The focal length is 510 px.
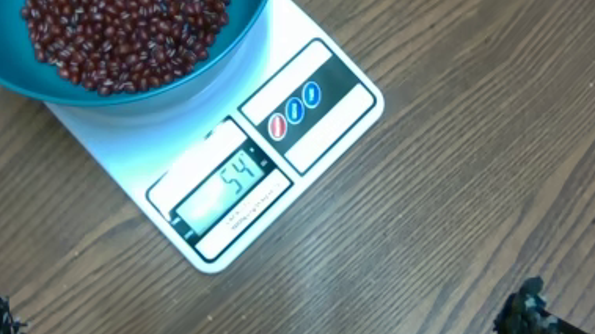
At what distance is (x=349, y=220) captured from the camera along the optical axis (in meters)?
0.32

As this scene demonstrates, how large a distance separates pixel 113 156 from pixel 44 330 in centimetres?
10.8

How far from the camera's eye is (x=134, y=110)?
28.8 centimetres

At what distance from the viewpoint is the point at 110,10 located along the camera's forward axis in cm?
27.3

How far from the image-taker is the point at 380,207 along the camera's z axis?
319 mm

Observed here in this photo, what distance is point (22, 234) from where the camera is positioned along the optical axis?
295 millimetres

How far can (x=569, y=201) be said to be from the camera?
0.33m

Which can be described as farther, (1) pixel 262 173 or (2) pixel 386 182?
(2) pixel 386 182

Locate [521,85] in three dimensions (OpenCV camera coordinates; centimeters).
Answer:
(14.7, -5.4, 34.2)

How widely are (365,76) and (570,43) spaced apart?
14.3cm

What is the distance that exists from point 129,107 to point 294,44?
4.14 inches

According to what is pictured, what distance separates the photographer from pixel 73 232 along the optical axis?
0.30m

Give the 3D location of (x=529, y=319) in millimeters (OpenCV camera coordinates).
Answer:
(40, 26, 92)

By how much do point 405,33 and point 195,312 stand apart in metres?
0.22

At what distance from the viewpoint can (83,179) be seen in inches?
11.98

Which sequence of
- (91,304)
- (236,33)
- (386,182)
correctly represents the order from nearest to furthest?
(236,33) → (91,304) → (386,182)

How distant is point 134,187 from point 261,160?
0.244 ft

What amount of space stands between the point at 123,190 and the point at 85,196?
2.3cm

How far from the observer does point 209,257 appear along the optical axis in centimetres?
28.8

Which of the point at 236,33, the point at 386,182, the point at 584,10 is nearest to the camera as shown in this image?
the point at 236,33

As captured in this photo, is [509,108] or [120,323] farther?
[509,108]

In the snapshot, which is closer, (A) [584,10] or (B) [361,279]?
(B) [361,279]

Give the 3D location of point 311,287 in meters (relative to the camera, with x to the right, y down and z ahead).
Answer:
(0.008, 0.071, 0.307)
